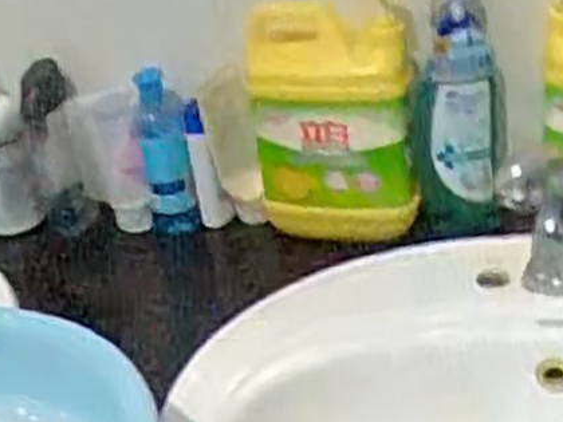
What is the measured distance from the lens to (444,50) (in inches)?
32.84

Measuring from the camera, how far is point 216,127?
0.959 meters

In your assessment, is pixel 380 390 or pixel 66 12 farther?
pixel 66 12

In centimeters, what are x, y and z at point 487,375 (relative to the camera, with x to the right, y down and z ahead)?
(16.0, 12.8, 81.2)

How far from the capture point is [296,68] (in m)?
0.863

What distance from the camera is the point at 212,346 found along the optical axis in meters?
0.810

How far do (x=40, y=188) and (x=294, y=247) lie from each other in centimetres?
26.5

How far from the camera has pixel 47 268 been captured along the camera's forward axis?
42.51 inches

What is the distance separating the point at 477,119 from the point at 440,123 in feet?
0.106

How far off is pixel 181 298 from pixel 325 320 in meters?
0.259

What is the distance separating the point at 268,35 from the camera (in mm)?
922

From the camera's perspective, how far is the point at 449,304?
32.73 inches

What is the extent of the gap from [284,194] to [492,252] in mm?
198

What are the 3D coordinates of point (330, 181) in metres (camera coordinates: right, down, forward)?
(0.043, -0.026, 0.919)

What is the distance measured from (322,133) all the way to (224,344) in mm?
208

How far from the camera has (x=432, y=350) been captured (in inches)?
32.07

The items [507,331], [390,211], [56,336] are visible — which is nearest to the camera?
[56,336]

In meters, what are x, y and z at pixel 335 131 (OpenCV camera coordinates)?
(0.047, -0.068, 0.891)

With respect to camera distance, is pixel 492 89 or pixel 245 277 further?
pixel 245 277

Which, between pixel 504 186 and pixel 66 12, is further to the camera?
pixel 66 12

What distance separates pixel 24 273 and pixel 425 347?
1.550ft

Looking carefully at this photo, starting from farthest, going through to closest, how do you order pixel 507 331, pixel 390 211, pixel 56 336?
pixel 390 211, pixel 507 331, pixel 56 336

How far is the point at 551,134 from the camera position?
32.85 inches
